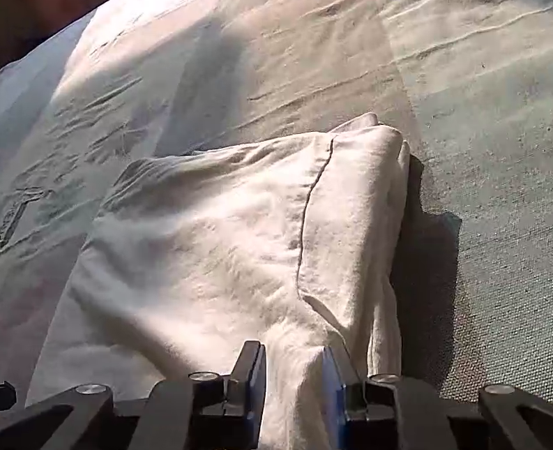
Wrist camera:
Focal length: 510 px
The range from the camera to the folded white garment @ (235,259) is 0.283 meters.
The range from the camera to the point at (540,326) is 0.199 meters.
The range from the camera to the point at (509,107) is 0.298 meters.
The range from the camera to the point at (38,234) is 0.511 meters.
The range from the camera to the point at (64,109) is 0.781 meters.
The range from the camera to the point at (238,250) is 0.285 meters.
